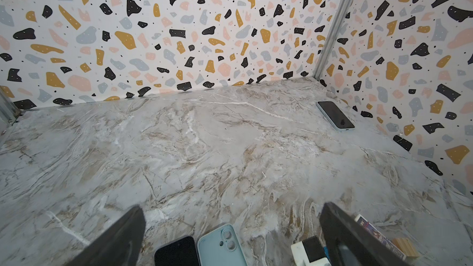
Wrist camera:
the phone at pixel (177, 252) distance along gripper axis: 126 mm
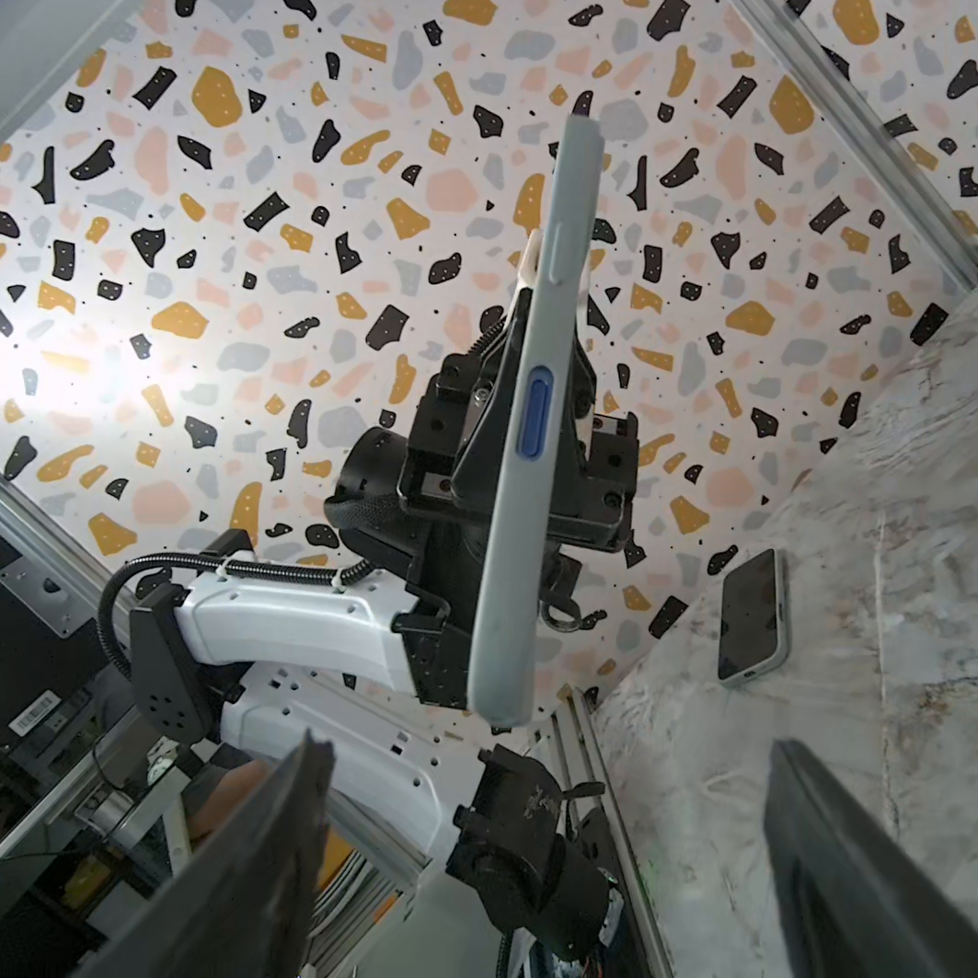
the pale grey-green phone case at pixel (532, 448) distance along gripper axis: 57 mm
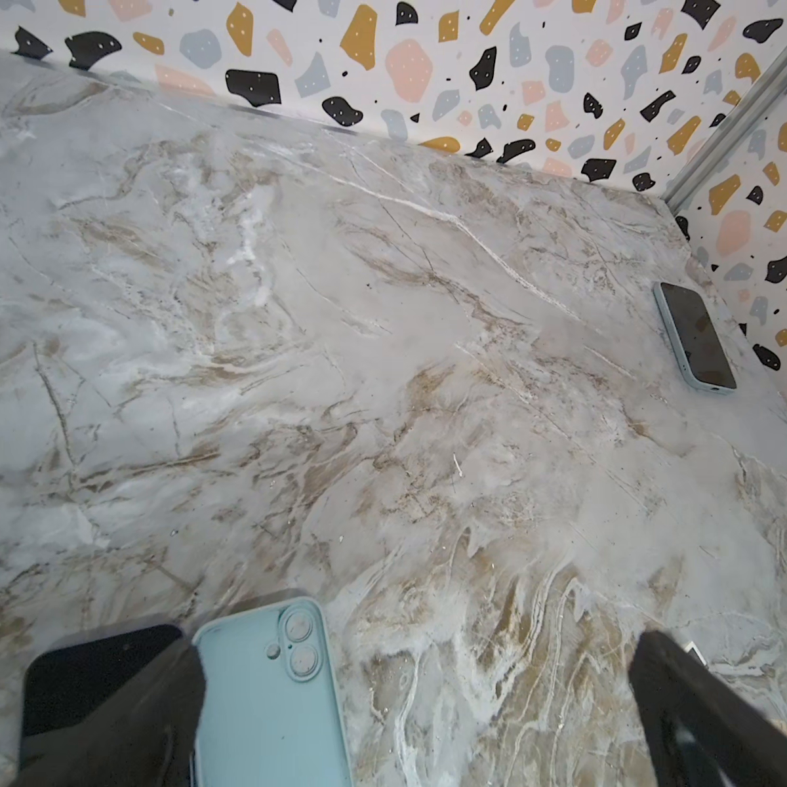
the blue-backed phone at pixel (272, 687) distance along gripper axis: 101 mm
